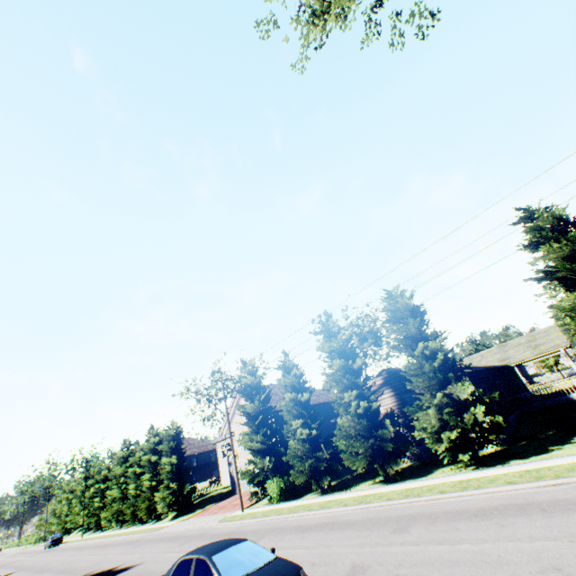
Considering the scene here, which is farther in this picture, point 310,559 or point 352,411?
point 352,411

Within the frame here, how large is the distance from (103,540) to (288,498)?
29.7 m

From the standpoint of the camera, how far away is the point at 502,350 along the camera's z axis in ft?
93.3

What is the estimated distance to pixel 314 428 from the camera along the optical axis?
22.2 meters

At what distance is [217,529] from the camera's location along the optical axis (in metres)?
19.8

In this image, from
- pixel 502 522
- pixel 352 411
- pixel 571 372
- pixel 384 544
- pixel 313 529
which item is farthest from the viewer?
pixel 571 372

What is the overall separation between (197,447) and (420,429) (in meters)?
69.5

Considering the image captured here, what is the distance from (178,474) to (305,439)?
23.5 meters

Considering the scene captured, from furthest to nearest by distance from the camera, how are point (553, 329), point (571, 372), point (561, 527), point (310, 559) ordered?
point (571, 372) → point (553, 329) → point (310, 559) → point (561, 527)

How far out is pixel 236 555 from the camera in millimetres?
7266

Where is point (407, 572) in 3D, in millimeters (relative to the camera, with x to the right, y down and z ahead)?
(2924, 6985, 7062)

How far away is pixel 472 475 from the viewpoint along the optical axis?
518 inches

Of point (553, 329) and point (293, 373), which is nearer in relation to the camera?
point (293, 373)

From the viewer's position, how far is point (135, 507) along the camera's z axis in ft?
130

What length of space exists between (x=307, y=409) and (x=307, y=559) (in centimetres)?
1374

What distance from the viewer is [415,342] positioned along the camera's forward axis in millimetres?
17875

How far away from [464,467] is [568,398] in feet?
47.5

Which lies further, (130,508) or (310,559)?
(130,508)

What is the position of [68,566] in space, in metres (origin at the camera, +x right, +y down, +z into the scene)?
(-18.13, 23.05, 23.83)

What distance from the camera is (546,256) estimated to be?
44.2ft

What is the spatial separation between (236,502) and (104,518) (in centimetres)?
3200

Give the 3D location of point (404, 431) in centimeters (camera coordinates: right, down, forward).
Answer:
(809, 997, 2000)

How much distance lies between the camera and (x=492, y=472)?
503 inches
